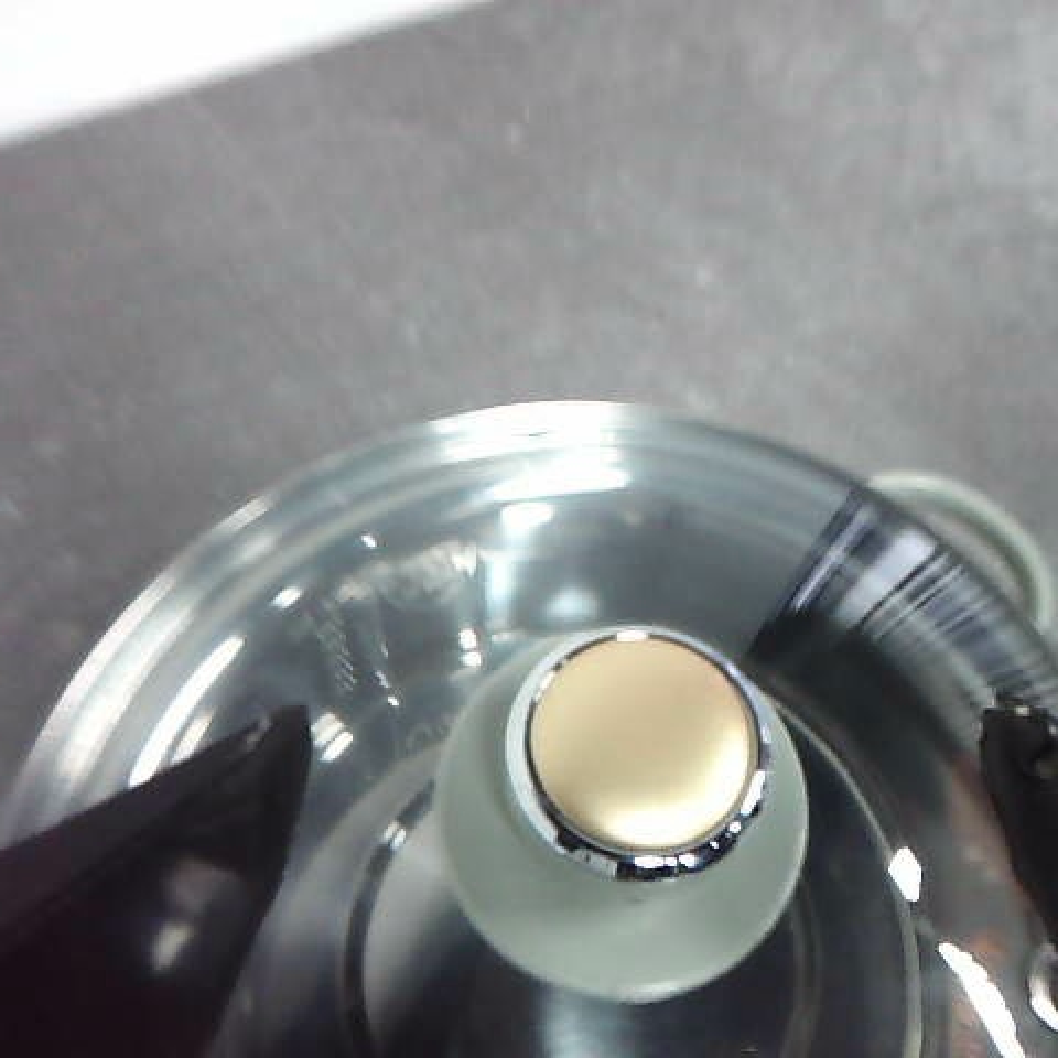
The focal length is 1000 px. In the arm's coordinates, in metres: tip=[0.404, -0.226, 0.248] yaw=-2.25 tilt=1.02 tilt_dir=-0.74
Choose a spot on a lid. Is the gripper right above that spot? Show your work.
Lid: pixel (417, 574)
Spot straight below the gripper: (626, 851)
Offset right in the image: about -0.055 m
Offset up in the image: about 0.101 m
Image right, in the arm's axes = (cos(yaw), sin(yaw)) = (cos(-2.25), sin(-2.25)) = (-0.628, -0.778)
Image up, in the arm's axes = (-sin(yaw), cos(yaw)) = (0.778, -0.628)
Move = offset right * image right + offset up * image up = -0.055 * (-0.628, -0.778) + 0.101 * (0.778, -0.628) = (0.113, -0.021) m
Target = tip + move = (0.404, -0.226) + (0.113, -0.021) = (0.517, -0.247) m
Length of the move = sqrt(0.113^2 + (-0.021)^2) = 0.115 m
Lined up (within 0.02 m)? 0.115 >= 0.02, so no
